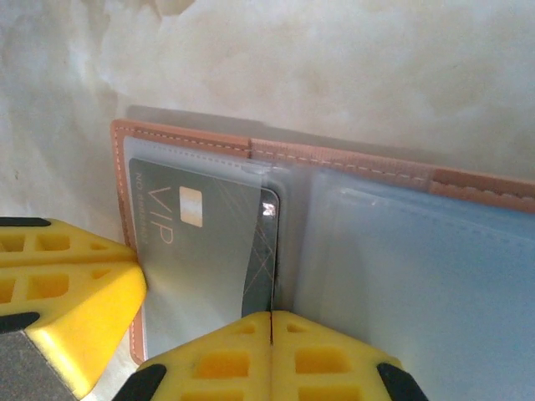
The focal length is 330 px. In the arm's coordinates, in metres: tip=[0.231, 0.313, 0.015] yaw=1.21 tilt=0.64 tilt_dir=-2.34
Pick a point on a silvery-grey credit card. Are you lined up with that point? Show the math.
Silvery-grey credit card: at (206, 229)
Spot straight below the gripper: (277, 321)
Offset right in the picture ≈ -0.025 m
Offset up in the picture ≈ 0.025 m
Picture right, in the arm's axes = (cos(yaw), sin(yaw)) = (cos(1.21), sin(1.21)) = (0.353, 0.936)
Picture up, in the arm's axes = (-sin(yaw), cos(yaw)) = (-0.936, 0.353)
Move = offset right × picture right + offset up × picture up = -0.025 × (0.353, 0.936) + 0.025 × (-0.936, 0.353) = (-0.032, -0.015) m
New position = tip + move = (0.231, 0.313) + (-0.032, -0.015) = (0.199, 0.298) m
Length of the move = √((-0.032)² + (-0.015)²) = 0.035 m
Lined up (within 0.02 m)? 0.035 ≥ 0.02, so no
